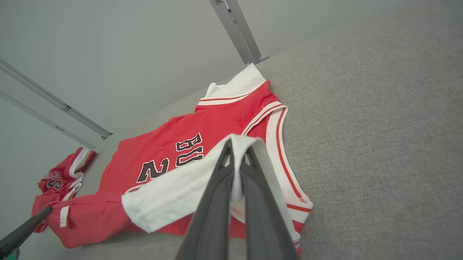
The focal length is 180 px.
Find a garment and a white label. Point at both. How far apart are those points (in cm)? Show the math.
Garment: at (60, 183), depth ≈ 49.7 cm
White label: at (65, 209), depth ≈ 28.2 cm
Offset across the image ≈ 22.3 cm
Depth offset = 49.7 - 28.2 = 21.5 cm
Distance = sqrt(offset across the image^2 + depth offset^2) = sqrt(22.3^2 + 21.5^2) = 31.0 cm
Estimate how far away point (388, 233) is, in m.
0.138
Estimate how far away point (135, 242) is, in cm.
26.3
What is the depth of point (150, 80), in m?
0.816
